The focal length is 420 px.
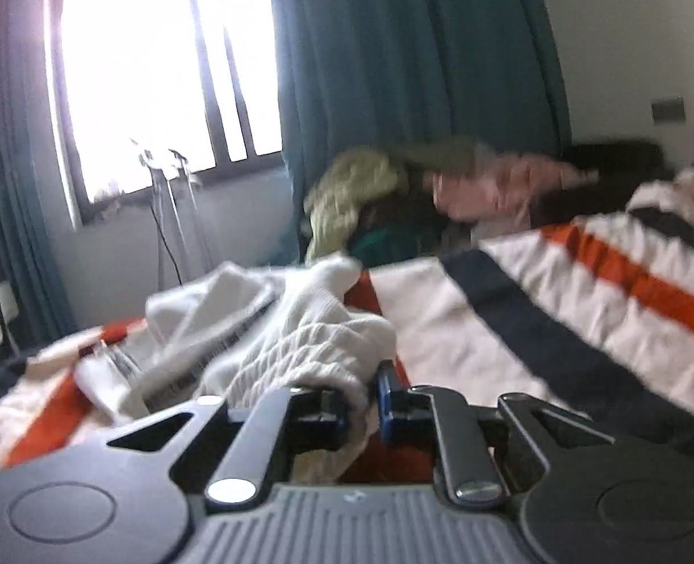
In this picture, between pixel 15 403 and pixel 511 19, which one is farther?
pixel 511 19

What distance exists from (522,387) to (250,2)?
197.8 centimetres

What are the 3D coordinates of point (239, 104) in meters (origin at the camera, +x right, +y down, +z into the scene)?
(-0.485, -0.794, 1.745)

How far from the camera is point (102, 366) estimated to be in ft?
1.69

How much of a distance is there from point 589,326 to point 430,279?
271 millimetres

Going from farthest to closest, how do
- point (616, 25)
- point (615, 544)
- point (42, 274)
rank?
point (42, 274)
point (616, 25)
point (615, 544)

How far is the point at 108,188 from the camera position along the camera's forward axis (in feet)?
5.73

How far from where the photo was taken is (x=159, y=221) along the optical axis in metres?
1.54

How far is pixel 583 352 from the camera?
1.274 feet

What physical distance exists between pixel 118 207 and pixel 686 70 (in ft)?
7.81

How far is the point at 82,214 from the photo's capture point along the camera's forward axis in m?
1.70

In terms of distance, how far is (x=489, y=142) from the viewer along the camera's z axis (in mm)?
1786

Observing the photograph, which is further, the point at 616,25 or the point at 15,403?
the point at 616,25

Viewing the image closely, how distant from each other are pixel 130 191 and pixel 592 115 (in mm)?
2173

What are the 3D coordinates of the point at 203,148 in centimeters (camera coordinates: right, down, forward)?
(-66.2, -60.9, 180.5)

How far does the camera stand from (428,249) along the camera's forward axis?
1.34 meters

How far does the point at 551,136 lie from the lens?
6.006ft
